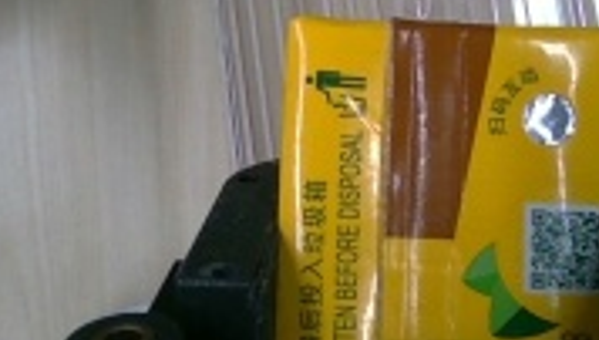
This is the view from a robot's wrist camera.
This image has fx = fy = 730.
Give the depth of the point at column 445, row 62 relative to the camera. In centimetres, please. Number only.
7.8
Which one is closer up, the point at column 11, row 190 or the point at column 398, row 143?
point at column 398, row 143
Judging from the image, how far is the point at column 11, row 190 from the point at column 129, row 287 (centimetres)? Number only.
6.1
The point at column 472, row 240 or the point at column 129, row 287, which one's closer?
point at column 472, row 240
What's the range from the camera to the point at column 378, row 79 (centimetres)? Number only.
7.9
